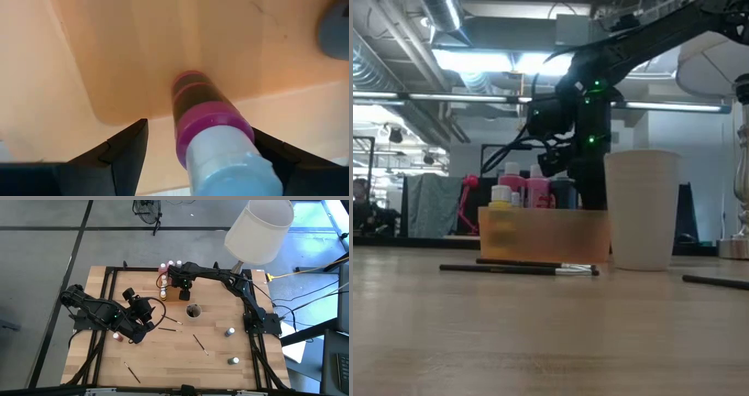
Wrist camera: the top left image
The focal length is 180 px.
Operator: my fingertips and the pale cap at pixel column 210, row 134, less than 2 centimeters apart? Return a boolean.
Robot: false
